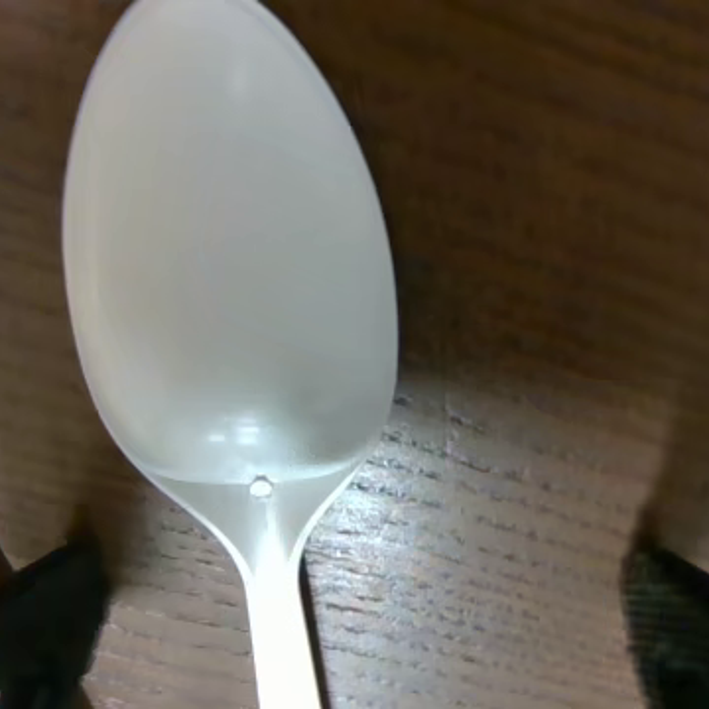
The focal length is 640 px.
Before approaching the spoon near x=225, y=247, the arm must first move 1.4 centimeters left and 5.1 centimeters up.
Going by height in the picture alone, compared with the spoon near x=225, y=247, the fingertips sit lower.
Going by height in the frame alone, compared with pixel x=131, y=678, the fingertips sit higher.
